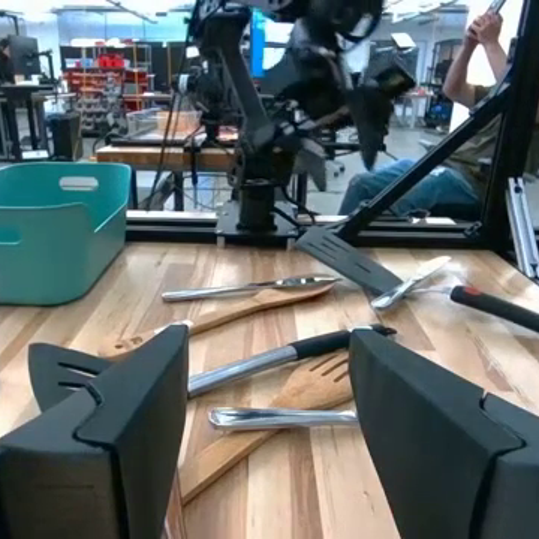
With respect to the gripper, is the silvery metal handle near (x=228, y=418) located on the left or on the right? left
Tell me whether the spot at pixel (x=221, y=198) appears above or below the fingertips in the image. above
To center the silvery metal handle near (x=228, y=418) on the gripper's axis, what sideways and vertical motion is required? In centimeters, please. left: 1.2, down: 16.3
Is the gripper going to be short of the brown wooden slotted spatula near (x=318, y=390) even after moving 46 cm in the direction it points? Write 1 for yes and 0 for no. 0
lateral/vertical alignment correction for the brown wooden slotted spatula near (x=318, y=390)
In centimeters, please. right: 6.1, down: 16.6
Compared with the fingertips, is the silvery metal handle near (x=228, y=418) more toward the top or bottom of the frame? bottom
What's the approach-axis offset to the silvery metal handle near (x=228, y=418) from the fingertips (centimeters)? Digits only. 19.9
